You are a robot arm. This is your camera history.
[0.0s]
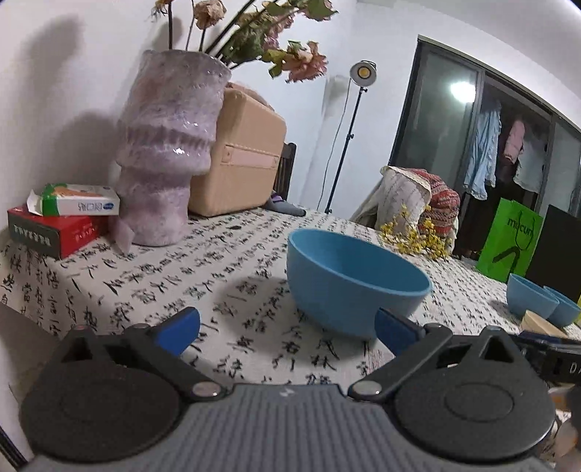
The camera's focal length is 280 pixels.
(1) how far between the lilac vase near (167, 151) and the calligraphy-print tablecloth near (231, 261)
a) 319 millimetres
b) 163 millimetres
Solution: b
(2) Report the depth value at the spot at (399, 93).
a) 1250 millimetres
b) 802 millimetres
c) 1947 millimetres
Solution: c
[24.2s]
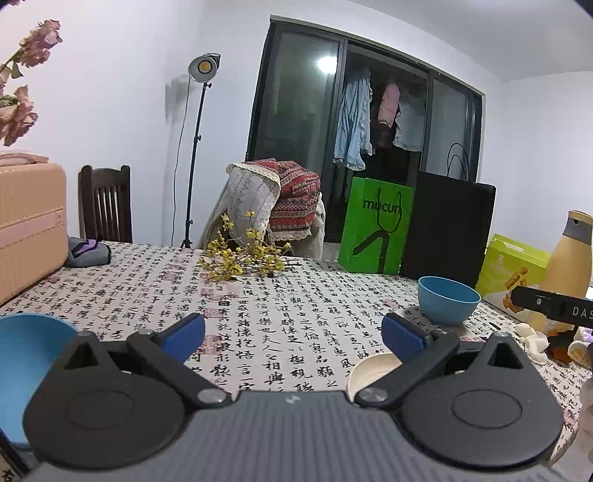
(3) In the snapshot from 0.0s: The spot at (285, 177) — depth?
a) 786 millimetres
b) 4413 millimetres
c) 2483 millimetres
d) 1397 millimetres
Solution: d
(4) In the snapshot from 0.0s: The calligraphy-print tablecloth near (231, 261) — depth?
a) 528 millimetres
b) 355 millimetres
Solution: b
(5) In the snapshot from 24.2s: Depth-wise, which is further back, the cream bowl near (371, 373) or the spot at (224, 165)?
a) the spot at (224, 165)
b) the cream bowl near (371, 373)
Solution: a
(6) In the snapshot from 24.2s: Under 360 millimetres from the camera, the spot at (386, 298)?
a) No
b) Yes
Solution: a
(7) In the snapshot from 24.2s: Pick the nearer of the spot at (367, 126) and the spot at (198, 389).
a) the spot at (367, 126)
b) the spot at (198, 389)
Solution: b
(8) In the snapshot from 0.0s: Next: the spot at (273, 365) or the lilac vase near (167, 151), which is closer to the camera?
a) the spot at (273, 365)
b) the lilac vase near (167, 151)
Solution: a
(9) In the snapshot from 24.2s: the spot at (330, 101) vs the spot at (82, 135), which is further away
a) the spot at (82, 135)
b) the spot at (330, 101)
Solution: b
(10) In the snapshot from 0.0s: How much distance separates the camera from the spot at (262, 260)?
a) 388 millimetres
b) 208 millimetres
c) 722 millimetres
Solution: a
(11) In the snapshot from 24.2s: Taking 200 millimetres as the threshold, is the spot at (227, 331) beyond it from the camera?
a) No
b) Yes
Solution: b
